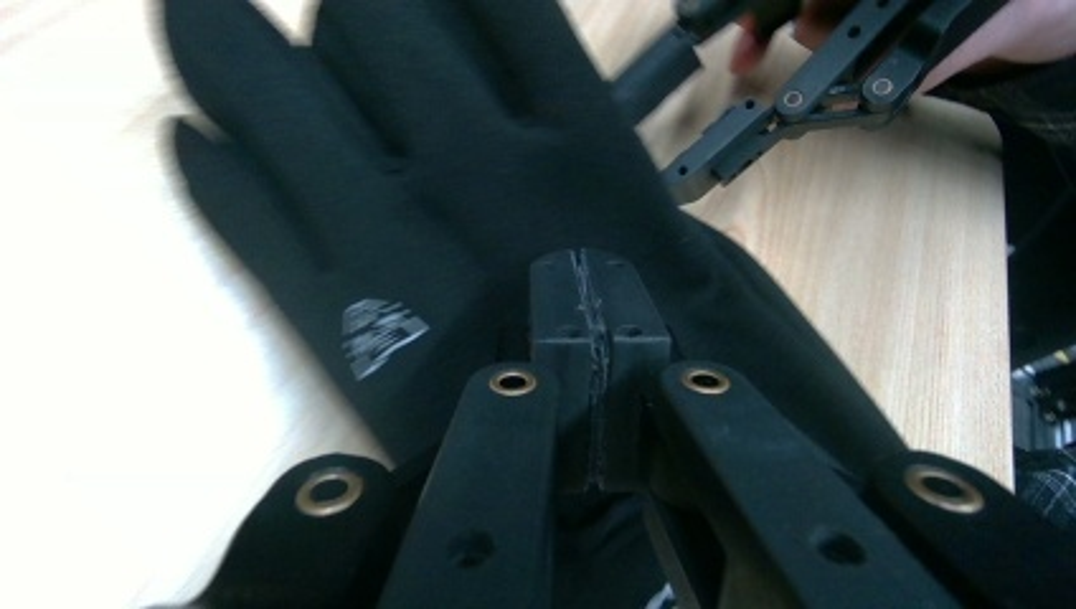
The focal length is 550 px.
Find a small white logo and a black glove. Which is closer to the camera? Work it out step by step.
Small white logo: pixel (381, 326), depth ≈ 13.5 cm
Black glove: pixel (425, 156), depth ≈ 16.3 cm
Depths: 13.5 < 16.3
Closer: small white logo
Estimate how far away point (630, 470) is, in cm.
8.8
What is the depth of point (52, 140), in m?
0.149
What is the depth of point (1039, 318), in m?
0.343
